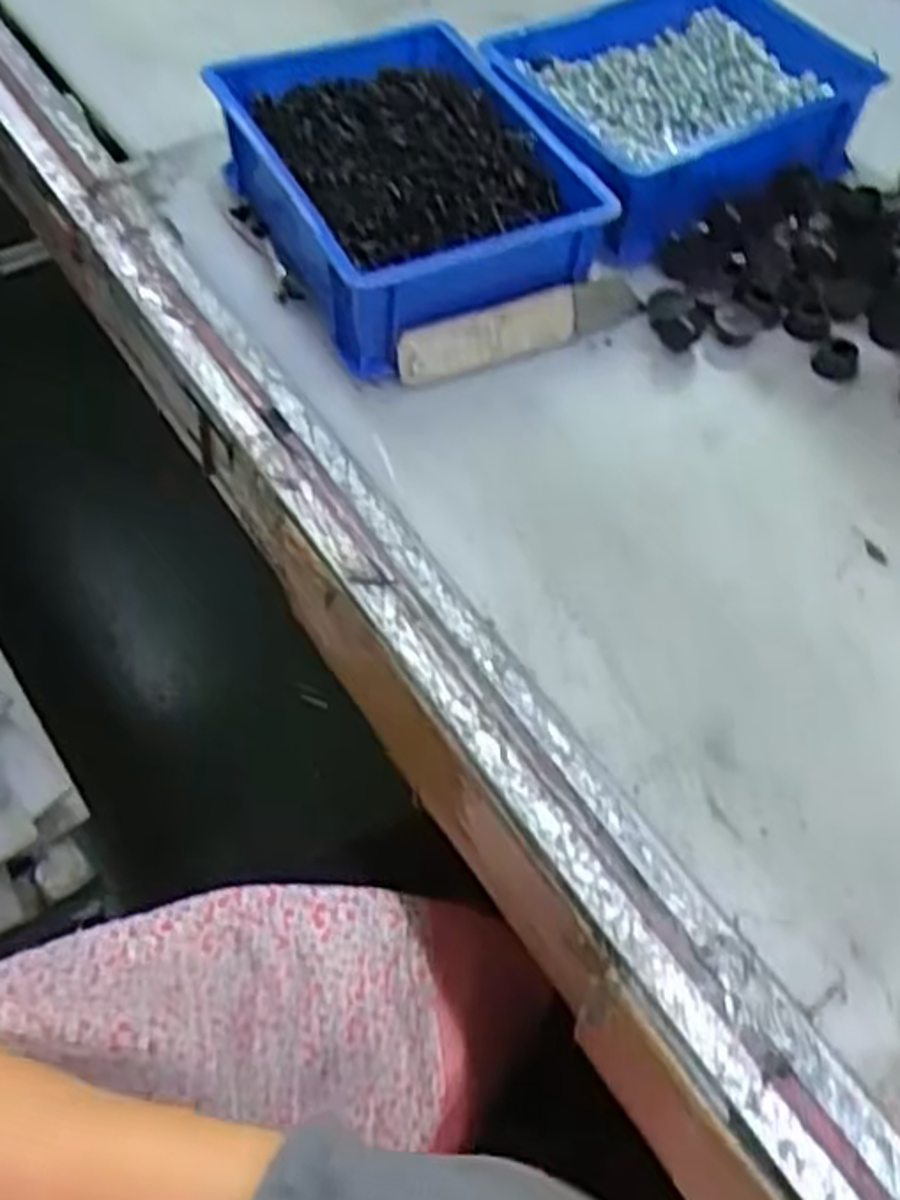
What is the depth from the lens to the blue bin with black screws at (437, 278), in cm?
59.4
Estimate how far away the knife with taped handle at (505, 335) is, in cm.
56.4
